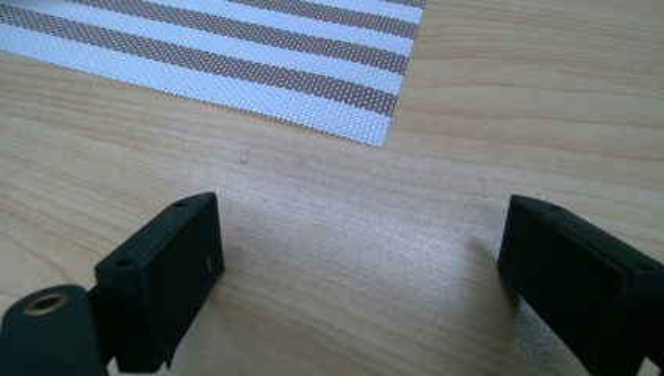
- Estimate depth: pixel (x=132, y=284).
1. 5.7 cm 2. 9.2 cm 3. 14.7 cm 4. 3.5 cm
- 1
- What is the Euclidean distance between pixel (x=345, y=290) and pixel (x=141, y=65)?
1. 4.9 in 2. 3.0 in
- 1
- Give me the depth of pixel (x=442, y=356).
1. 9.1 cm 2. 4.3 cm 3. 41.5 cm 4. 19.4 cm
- 1
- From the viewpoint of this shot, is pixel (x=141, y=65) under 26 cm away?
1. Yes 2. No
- 1
